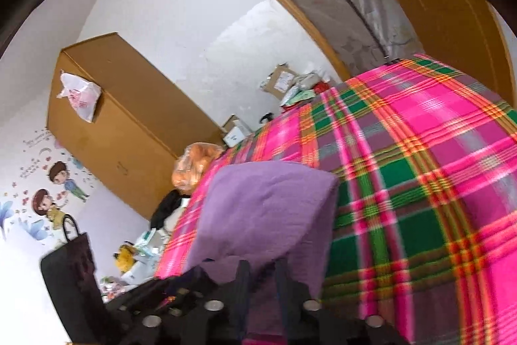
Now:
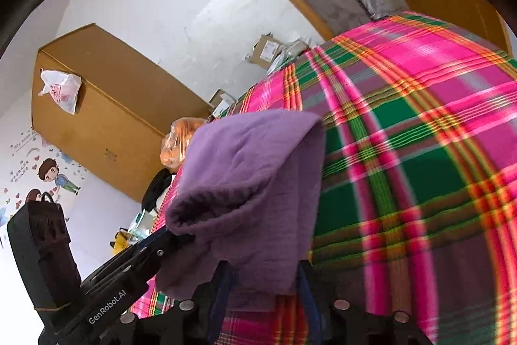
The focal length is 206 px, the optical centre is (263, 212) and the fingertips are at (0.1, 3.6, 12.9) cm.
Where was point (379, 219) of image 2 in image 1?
[374, 267]
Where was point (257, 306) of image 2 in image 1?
[275, 330]
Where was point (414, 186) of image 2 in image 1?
[405, 243]
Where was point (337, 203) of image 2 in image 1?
[343, 253]
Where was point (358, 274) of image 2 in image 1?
[355, 310]
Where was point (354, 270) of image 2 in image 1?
[352, 306]
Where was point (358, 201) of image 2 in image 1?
[359, 251]
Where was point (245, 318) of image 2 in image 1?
[263, 340]
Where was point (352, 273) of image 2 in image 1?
[350, 308]
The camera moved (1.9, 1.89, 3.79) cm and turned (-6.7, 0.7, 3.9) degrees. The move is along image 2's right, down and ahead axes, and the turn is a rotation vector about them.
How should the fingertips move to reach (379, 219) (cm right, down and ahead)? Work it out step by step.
Match in image 1: (374, 267)
Lens distortion: too large to triangulate
Estimated depth ≈ 12.6 cm
Right of the camera ≈ 8.0 cm
Down from the camera ≈ 0.5 cm
From the fingertips = (right, down, depth) − fingertips = (8.0, 0.5, 12.6) − (0.1, 3.6, 12.9) = (7.9, -3.1, -0.3) cm
Between the fingers? no
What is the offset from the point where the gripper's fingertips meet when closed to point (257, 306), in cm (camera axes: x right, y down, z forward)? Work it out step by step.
Match in image 1: (275, 330)
Lens distortion: too large to triangulate
Estimated depth ≈ 14.1 cm
Right of the camera ≈ -0.4 cm
Down from the camera ≈ 7.0 cm
From the fingertips = (right, down, depth) − fingertips = (-0.4, 7.0, 14.1) − (0.1, 3.6, 12.9) = (-0.5, 3.4, 1.2) cm
Between the fingers? no
